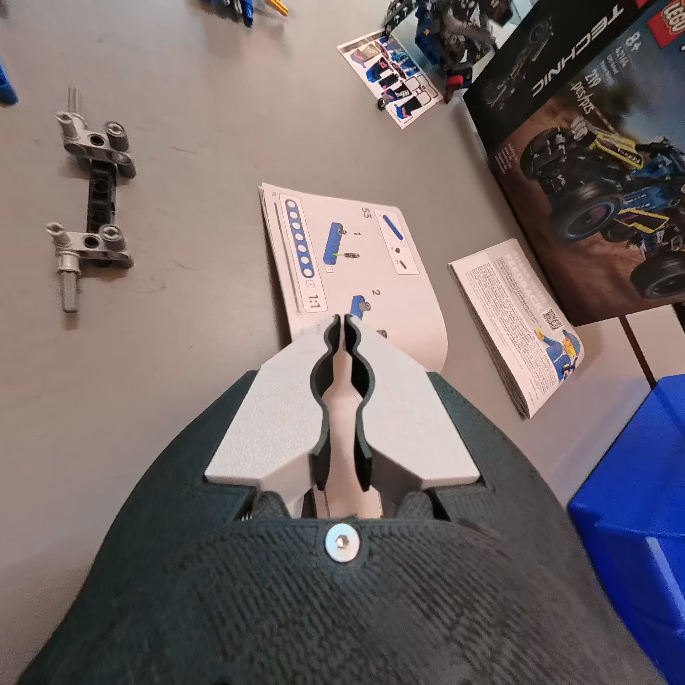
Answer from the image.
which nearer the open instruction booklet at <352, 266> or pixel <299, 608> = pixel <299, 608>
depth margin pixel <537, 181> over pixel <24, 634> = 6.5 inches
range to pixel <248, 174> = 6.7 inches
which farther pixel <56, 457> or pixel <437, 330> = pixel <437, 330>
